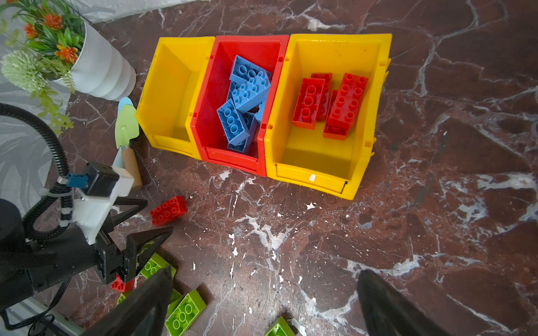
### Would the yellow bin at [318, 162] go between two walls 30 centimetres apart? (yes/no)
Yes

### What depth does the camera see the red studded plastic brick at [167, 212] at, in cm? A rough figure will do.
34

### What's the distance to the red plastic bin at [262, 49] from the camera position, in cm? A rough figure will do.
28

